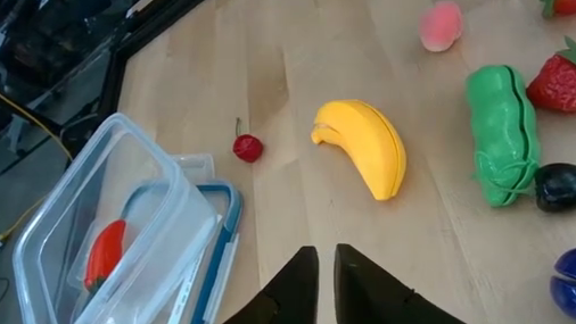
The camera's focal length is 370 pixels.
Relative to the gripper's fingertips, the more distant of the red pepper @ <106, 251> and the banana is the red pepper.
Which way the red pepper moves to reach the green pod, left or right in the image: right.
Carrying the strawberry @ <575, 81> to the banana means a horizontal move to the left in the frame.
